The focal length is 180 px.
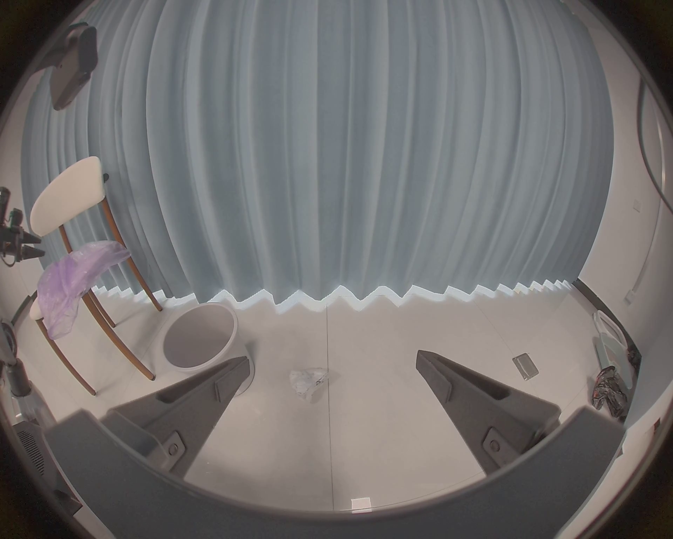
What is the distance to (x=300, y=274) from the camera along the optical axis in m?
0.790

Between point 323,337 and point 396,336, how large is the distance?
0.906ft

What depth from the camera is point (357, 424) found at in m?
0.404

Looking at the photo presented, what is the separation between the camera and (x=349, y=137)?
0.492 metres

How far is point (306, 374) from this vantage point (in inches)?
19.59

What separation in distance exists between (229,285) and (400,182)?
81.2 centimetres

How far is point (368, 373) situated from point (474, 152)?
0.831m

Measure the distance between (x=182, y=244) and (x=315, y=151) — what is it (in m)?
0.635

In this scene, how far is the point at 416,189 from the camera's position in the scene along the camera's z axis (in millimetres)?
559

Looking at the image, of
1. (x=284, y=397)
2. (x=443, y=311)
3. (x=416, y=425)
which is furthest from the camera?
(x=443, y=311)

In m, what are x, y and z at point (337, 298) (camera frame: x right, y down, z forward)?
(0.009, 0.126, 0.815)

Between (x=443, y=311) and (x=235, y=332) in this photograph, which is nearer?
(x=235, y=332)

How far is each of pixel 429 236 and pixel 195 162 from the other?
35.76 inches

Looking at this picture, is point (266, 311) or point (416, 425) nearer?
point (416, 425)

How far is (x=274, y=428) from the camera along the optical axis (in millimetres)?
385

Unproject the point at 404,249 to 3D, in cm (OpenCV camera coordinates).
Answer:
(27.6, -8.2, 69.5)

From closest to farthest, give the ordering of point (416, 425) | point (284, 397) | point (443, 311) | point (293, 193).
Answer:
point (416, 425)
point (284, 397)
point (293, 193)
point (443, 311)

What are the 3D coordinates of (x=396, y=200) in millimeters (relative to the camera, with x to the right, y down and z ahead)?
(210, -238, 577)

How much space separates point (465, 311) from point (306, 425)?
0.783m

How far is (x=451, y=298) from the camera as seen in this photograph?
2.569 ft

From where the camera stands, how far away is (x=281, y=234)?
0.655m

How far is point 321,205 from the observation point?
1.875ft

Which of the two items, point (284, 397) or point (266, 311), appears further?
point (266, 311)
